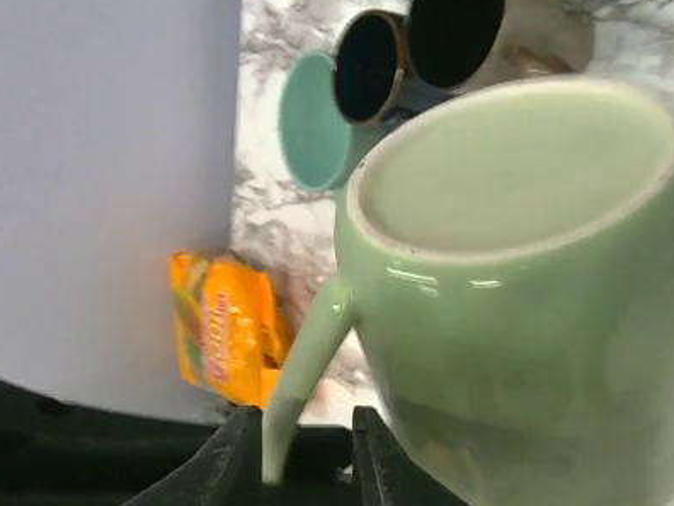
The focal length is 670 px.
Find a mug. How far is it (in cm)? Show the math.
Position in the image: (484, 11)
Edge pixels: (406, 28), (559, 0)
Size in the image = √((559 − 406)² + (28 − 0)²) = 156 px
Real size ≈ 7.5 cm
Depth = focal length × real size ÷ size in the image = 670 × 7.5 ÷ 156 = 32.2 cm
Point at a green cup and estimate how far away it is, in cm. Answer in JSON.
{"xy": [324, 147], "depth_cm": 49.8}
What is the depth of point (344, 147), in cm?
50.1
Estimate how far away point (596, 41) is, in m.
0.349
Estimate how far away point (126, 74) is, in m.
0.621
